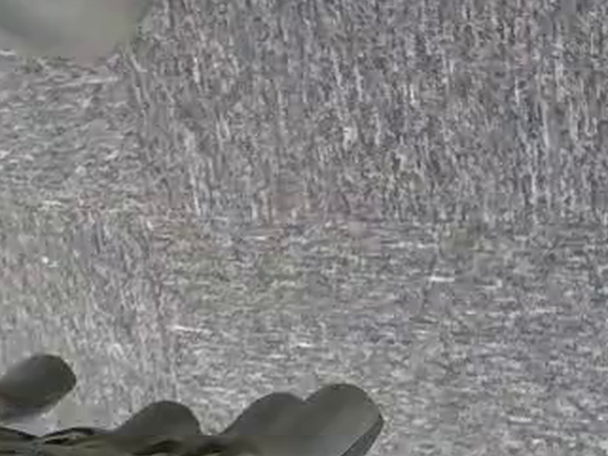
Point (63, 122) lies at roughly 885 millimeters from the camera.
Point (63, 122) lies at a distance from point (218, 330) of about 287 millimeters.
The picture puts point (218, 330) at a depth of 882 millimeters.
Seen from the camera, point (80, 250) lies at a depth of 939 millimeters.
